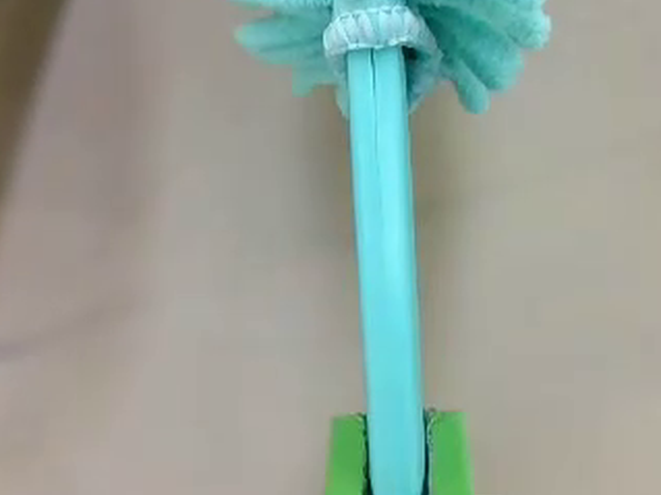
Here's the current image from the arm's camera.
camera-to-spot at (x=56, y=394) distance:
384 mm
the spot at (x=162, y=380) observed depth:
382 mm
distance camera to the spot at (x=231, y=96):
411 mm
